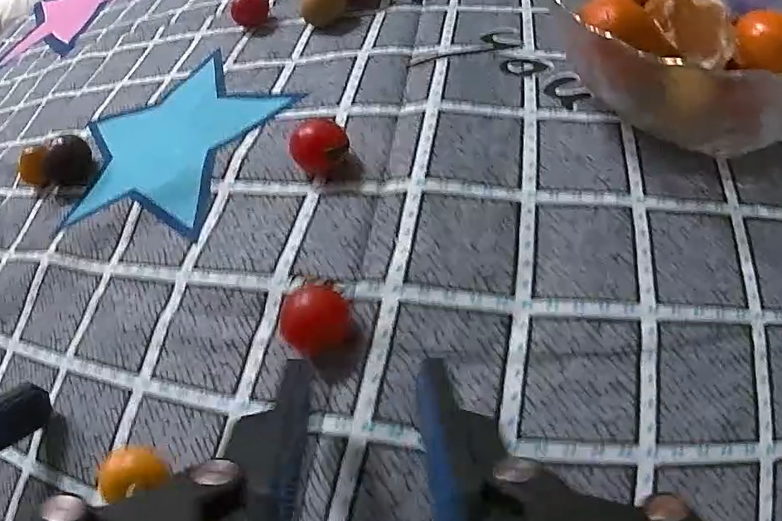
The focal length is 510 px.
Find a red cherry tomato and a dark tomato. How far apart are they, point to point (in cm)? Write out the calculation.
Red cherry tomato: at (316, 318), depth ≈ 14.3 cm
Dark tomato: at (69, 159), depth ≈ 22.1 cm
Difference across the image ≈ 14.7 cm
Depth difference = 22.1 - 14.3 = 7.8 cm
Straight-line distance = √(difference across the image² + depth difference²) = √(14.7² + 7.8²) = 16.6 cm
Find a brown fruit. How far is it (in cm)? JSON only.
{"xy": [325, 2], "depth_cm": 24.7}
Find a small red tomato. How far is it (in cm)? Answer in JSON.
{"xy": [250, 6], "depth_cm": 26.7}
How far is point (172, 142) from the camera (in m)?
0.23
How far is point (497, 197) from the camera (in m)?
0.17
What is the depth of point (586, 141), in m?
0.18
